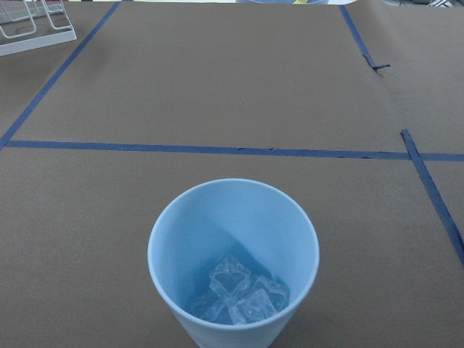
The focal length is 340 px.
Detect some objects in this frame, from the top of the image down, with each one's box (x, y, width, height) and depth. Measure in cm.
- white wire rack: [0, 0, 77, 57]; 53.1 cm
- light blue cup: [148, 178, 171, 170]; 19.2 cm
- clear ice cube: [210, 256, 41, 51]; 19.4 cm
- clear ice cube: [251, 276, 38, 36]; 18.9 cm
- clear ice cube: [228, 289, 49, 36]; 18.0 cm
- clear ice cube: [190, 290, 41, 33]; 19.5 cm

